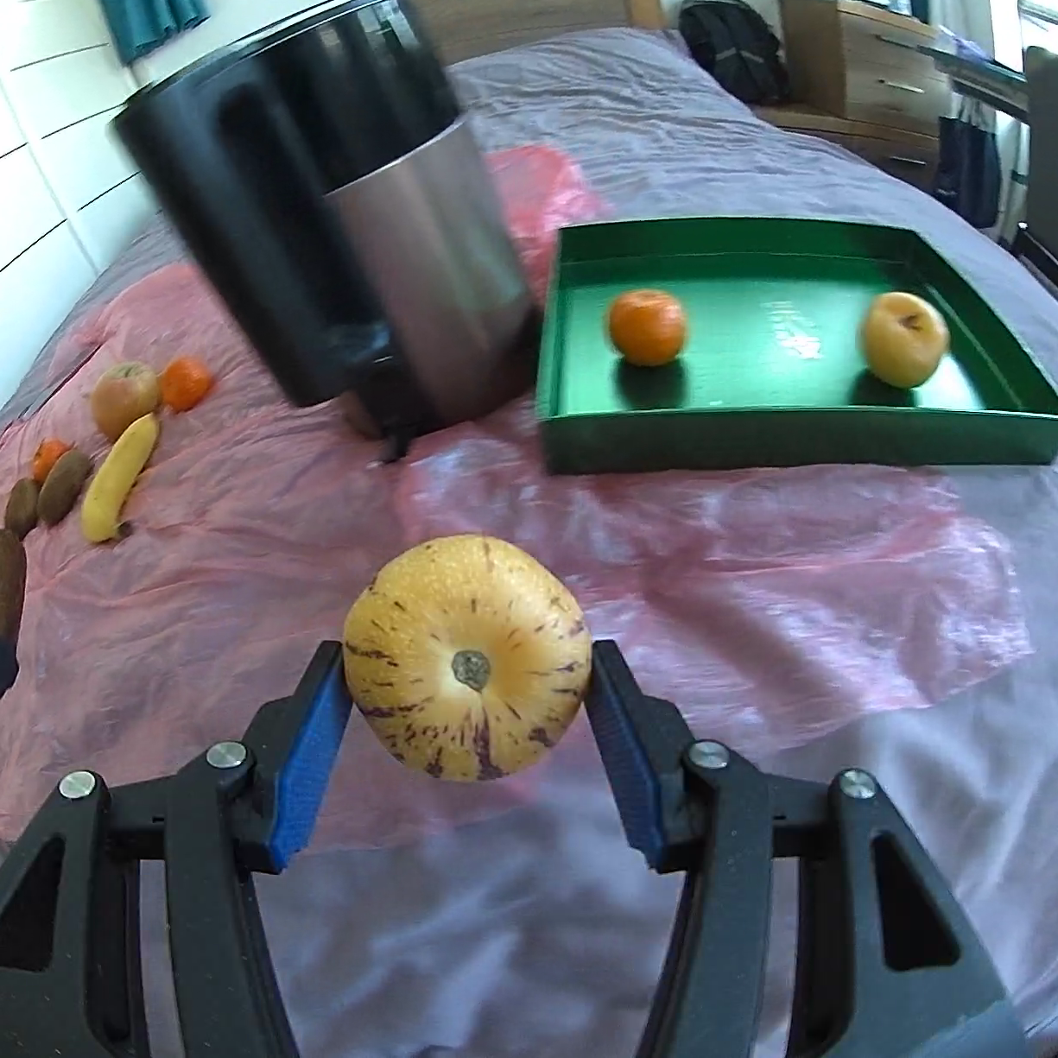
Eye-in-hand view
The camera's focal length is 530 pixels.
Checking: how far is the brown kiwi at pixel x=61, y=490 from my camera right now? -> 14.0 inches.
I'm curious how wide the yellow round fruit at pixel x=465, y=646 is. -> 1.9 inches.
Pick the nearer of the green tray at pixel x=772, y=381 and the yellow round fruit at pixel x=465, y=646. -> The yellow round fruit.
